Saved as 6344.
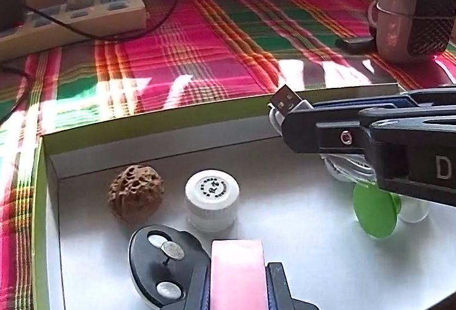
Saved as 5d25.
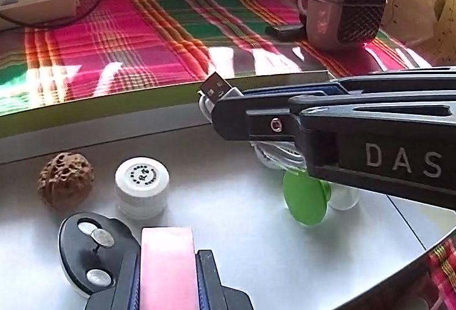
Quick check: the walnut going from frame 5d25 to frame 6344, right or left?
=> Right
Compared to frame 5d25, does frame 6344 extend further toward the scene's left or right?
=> Left
